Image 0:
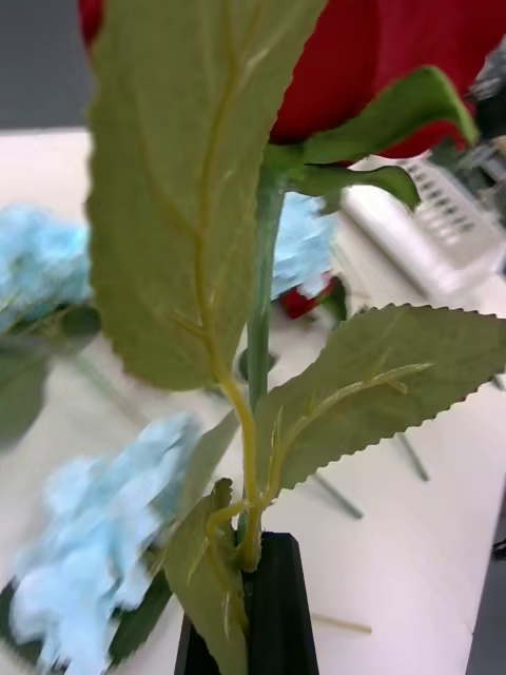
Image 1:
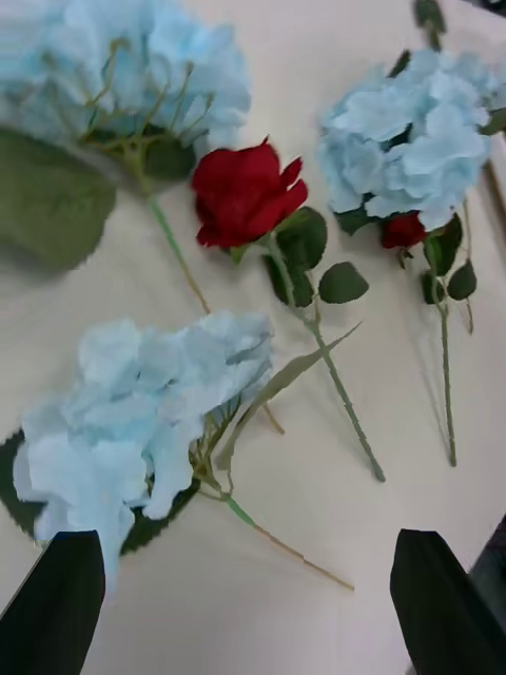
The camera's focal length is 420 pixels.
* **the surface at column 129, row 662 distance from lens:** 24 centimetres.
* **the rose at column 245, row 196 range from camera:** 27 centimetres.
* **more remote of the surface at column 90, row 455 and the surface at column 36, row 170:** The surface at column 36, row 170.
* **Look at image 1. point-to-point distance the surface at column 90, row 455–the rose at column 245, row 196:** 19 centimetres.
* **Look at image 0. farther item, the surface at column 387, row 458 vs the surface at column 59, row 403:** The surface at column 387, row 458.
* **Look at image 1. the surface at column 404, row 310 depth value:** 45 centimetres.
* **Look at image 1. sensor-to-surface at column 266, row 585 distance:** 30 centimetres.
